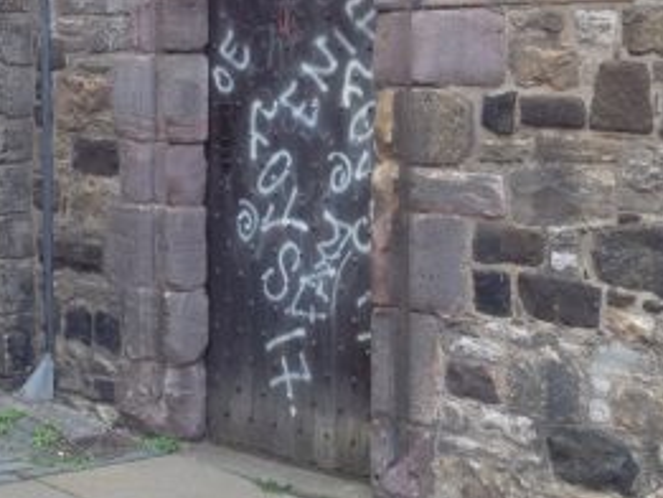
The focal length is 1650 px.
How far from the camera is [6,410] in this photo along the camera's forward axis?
24.2 ft

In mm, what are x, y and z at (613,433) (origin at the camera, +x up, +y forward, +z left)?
(-554, 4975, -849)

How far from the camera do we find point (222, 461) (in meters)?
6.65

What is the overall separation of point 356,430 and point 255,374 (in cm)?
64

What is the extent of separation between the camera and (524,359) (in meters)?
5.23

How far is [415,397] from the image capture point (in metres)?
5.61

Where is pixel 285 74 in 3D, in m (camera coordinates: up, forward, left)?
(0.68, 6.43, 0.18)

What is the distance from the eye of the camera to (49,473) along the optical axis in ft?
21.2

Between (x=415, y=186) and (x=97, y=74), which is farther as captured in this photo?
(x=97, y=74)

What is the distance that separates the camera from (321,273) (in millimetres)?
6324

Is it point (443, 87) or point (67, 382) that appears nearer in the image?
point (443, 87)

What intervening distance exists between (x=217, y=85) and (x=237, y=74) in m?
0.14

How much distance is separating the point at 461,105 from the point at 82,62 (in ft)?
8.00

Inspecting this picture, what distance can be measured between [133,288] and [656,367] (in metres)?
2.78

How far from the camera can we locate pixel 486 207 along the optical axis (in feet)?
17.5

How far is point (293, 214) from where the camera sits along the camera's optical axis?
6455mm

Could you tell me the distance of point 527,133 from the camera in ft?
17.0

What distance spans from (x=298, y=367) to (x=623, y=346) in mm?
1872

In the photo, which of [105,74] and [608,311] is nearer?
[608,311]

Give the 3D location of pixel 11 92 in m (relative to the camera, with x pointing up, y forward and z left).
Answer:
(0.73, 7.68, 1.50)

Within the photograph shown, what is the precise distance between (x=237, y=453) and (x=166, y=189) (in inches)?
44.3
